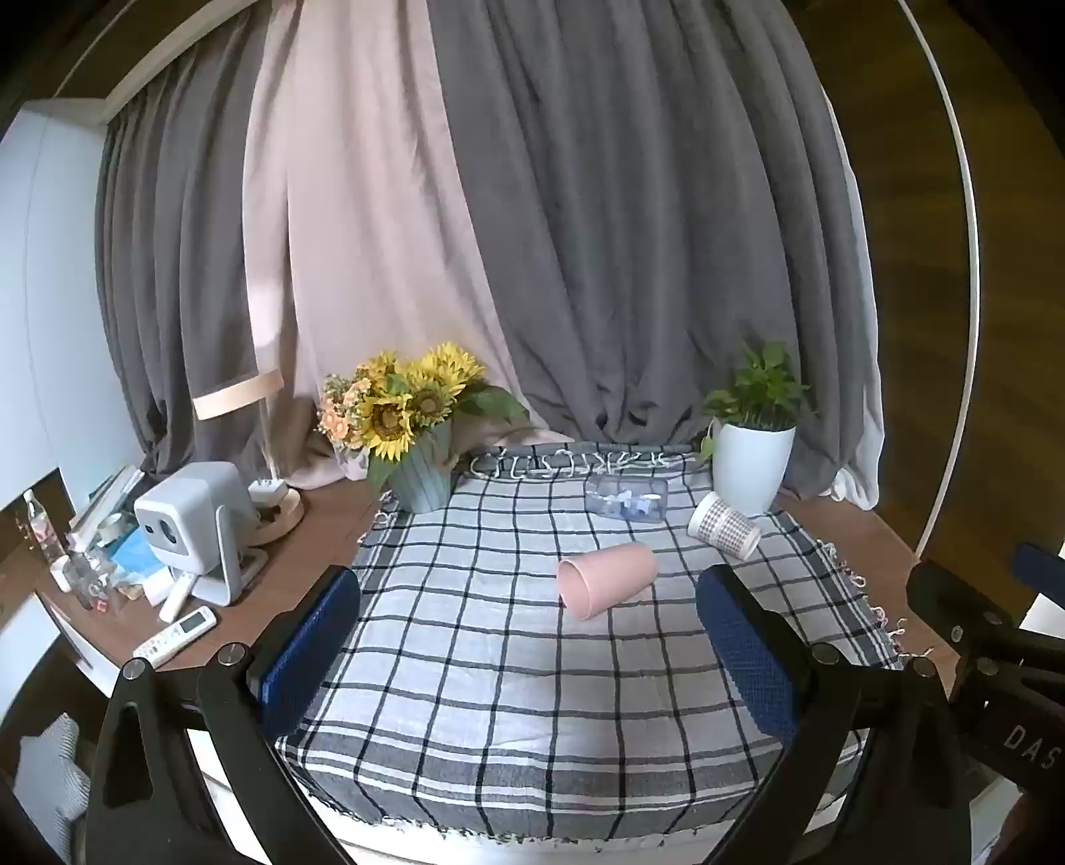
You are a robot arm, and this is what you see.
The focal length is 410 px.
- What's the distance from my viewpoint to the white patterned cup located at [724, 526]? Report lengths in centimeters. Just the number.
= 49.3
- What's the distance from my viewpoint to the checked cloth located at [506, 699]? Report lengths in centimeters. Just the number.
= 34.4
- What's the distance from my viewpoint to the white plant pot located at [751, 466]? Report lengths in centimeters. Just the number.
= 54.6
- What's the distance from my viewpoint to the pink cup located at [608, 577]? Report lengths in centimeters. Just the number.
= 42.3
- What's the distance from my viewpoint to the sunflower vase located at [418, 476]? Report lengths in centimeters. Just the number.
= 64.5
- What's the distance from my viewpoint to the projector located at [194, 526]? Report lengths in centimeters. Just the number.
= 40.0
